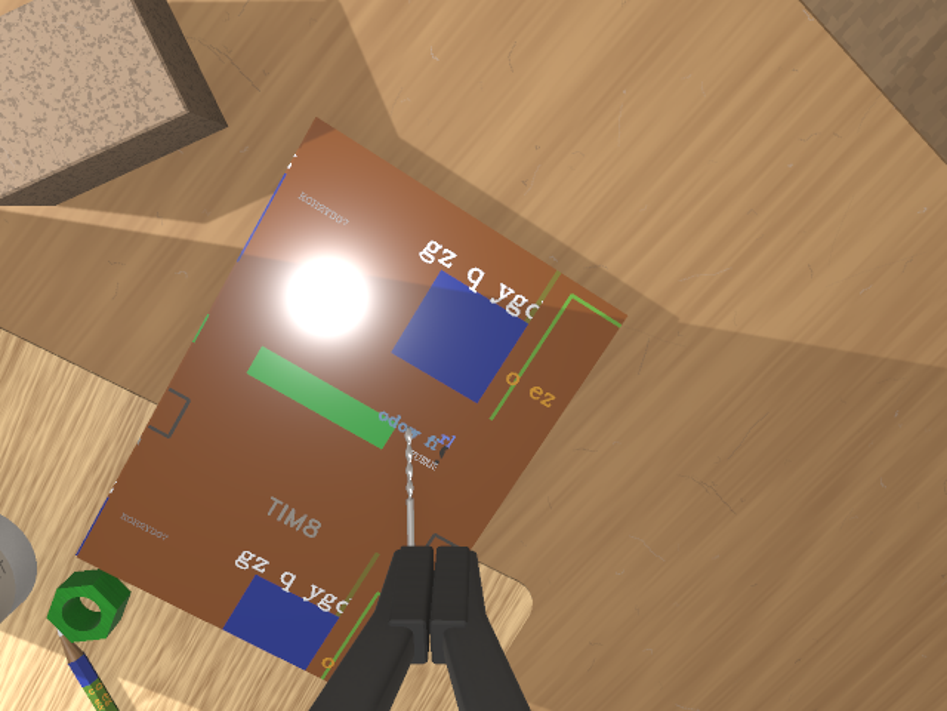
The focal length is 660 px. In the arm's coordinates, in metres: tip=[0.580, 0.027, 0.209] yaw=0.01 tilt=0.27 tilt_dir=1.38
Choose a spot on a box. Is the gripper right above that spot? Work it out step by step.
Box: pixel (93, 95)
Where the gripper would land: (440, 403)
Offset right in the image ≈ -0.110 m
Offset up in the image ≈ 0.111 m
Image right, in the arm's axes = (cos(yaw), sin(yaw)) = (cos(0.01), sin(0.01)) = (1.000, 0.010)
Image up, in the arm's axes = (-sin(yaw), cos(yaw)) = (-0.010, 1.000)
Move = offset right * image right + offset up * image up = -0.110 * (1.000, 0.010) + 0.111 * (-0.010, 1.000) = (-0.111, 0.110) m
Target = tip + move = (0.580, 0.027) + (-0.111, 0.110) = (0.469, 0.137) m
Distance to move = sqrt((-0.111)^2 + 0.110^2) = 0.156 m
Lined up (within 0.02 m)? 0.156 >= 0.02, so no
